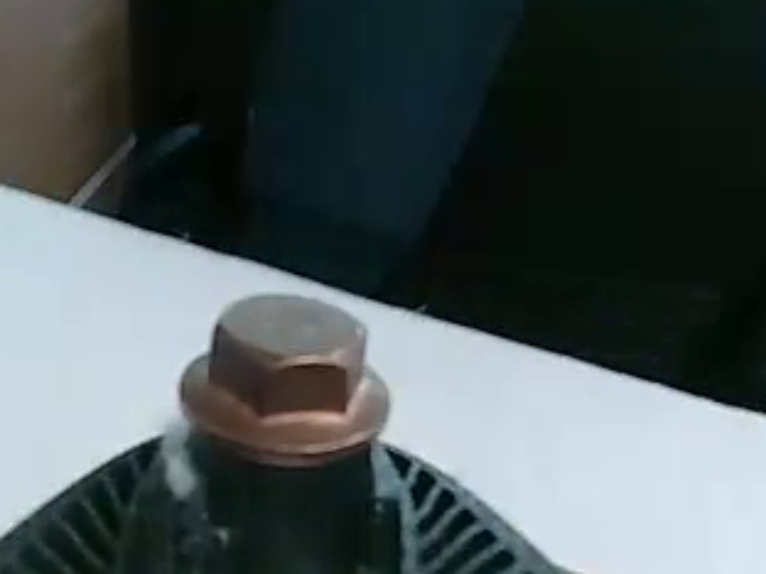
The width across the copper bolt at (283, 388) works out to 0.8 in.
